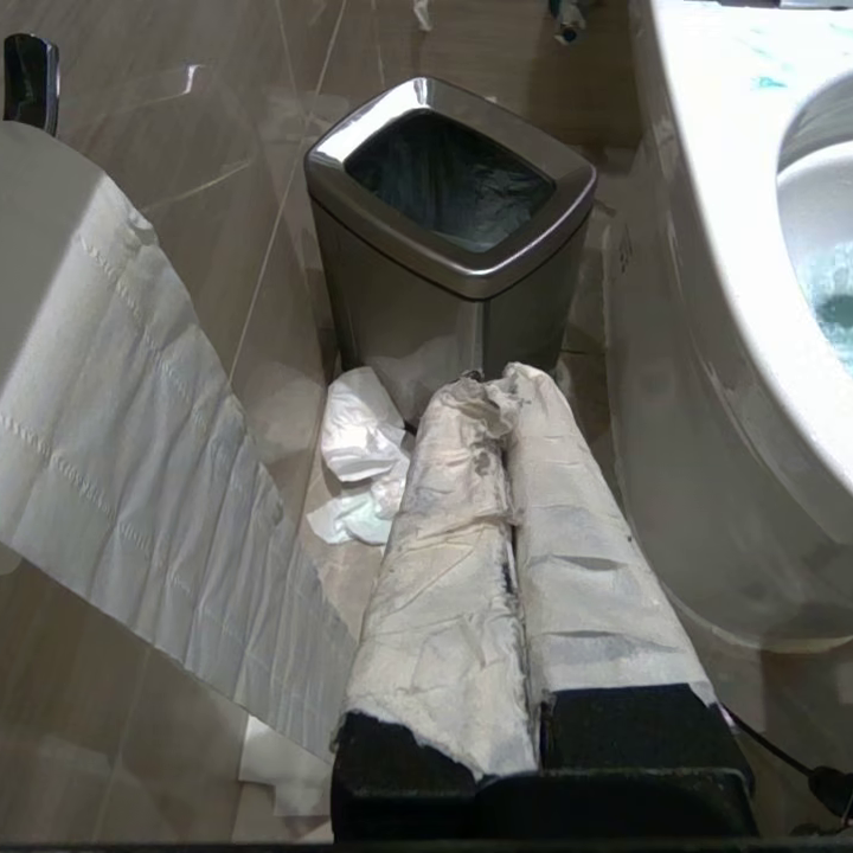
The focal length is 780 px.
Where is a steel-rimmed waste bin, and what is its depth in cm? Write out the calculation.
Pixel: (447, 187)
Endpoints: (323, 268), (588, 216)
Apparent size = sqrt((588 - 323)**2 + (268 - 216)**2) = 270 px
Physical size ~ 24.3 cm
Depth = focal length * physical size / apparent size = 780 * 24.3 / 270 = 70.2 cm
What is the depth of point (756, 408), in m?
0.41
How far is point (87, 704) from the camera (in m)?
0.39
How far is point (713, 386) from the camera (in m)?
0.45
